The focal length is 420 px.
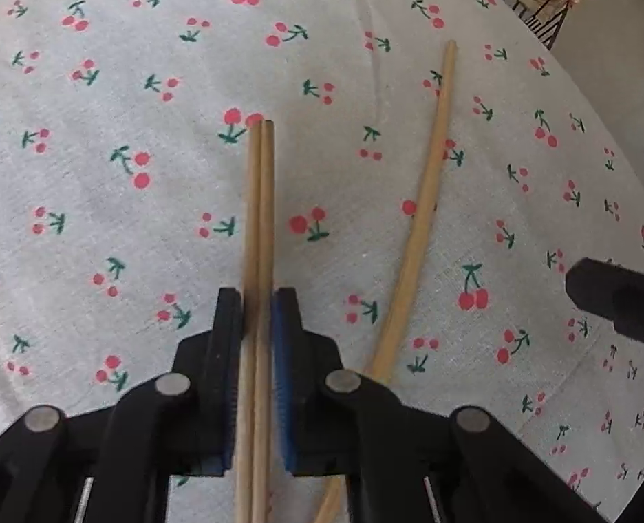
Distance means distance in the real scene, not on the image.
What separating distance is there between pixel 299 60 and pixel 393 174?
2.31 inches

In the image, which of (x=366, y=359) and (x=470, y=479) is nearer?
(x=470, y=479)

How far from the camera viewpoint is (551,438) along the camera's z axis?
0.506ft

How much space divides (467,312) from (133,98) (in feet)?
0.489

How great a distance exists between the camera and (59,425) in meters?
0.064

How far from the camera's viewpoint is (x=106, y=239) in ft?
0.426

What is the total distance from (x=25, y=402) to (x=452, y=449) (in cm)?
13.2

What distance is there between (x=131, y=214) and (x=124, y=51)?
0.068 m

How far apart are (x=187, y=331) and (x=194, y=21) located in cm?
12.2

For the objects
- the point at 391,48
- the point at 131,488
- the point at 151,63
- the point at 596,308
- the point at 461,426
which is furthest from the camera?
the point at 391,48

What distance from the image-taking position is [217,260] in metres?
0.138

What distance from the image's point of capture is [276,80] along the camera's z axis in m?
0.151

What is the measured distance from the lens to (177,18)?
14.5 cm

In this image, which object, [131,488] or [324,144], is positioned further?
[324,144]

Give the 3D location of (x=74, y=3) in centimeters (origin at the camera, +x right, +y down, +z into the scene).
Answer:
(-10.5, -11.0, 13.4)

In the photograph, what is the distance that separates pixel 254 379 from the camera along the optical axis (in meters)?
0.131

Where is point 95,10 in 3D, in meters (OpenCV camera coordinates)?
(-0.094, -0.105, 0.137)

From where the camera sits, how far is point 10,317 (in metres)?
0.117

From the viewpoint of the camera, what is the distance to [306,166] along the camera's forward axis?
15.0 cm

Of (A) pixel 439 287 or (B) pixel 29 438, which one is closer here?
(B) pixel 29 438

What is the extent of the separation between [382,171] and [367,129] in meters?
0.017

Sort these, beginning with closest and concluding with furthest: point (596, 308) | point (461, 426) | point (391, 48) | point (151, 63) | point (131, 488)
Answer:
point (131, 488)
point (461, 426)
point (596, 308)
point (151, 63)
point (391, 48)

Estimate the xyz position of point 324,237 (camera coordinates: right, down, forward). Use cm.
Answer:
(0.1, -0.8, 14.8)
